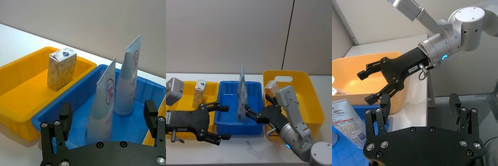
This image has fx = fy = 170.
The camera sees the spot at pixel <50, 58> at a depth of 37.4 cm.
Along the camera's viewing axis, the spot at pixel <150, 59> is 50.6 cm out.
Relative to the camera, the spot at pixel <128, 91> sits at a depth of 31.5 cm.
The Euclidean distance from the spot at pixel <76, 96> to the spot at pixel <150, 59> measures 28.8 cm.
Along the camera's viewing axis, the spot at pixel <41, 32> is 70.9 cm out.
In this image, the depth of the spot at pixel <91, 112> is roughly 21.9 cm.
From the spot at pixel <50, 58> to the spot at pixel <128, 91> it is 18.0 cm.
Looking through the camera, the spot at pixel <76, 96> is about 35.6 cm away.
